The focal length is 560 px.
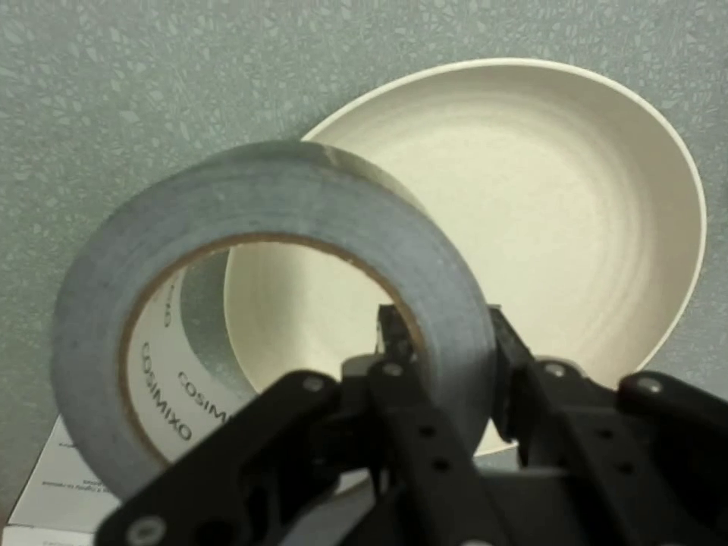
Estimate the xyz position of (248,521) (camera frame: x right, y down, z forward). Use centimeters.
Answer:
(-1.8, 3.9, 8.6)

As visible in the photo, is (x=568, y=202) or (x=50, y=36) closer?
(x=50, y=36)

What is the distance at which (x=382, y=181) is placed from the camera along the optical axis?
0.461 ft

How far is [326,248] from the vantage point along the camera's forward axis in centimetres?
13.5

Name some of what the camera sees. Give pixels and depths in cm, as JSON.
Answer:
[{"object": "plate", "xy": [562, 212], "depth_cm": 31.0}]

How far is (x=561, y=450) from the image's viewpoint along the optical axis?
102 mm

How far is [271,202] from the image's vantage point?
0.427 ft

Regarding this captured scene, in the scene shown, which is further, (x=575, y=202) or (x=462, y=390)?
(x=575, y=202)

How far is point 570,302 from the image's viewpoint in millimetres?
343

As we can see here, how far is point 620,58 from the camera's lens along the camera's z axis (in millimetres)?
273

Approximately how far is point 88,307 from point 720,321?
0.376 metres

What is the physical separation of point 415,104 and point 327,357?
0.163 meters

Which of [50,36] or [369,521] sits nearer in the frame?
[369,521]

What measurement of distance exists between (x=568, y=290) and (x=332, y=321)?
14.2cm

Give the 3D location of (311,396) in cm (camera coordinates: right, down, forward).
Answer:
(-1.1, 2.6, 11.5)

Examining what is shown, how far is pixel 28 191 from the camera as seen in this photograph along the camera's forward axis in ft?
0.898

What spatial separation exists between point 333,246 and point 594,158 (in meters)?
0.205

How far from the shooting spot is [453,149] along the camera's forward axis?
282 millimetres
